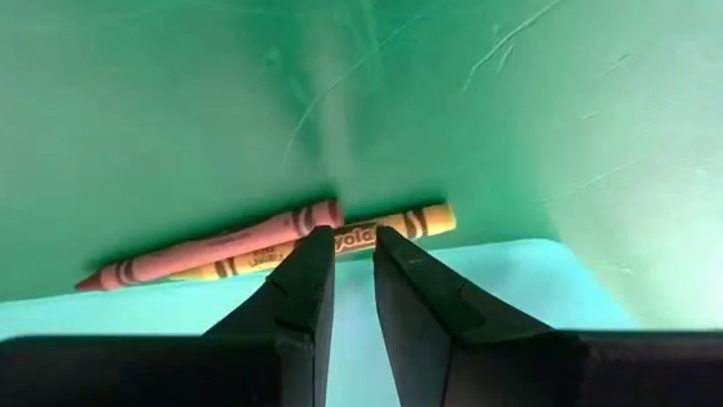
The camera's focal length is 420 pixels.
Query: If a strip of tape covers one side edge of the picture far enough to hide the yellow crayon near [429, 220] but not the red crayon near [289, 226], which edge is it on: right or left?
Result: right
Query: If the red crayon near [289, 226] tows the yellow crayon near [429, 220] behind it, which way is the pair heading in the image, right or left?
Result: left
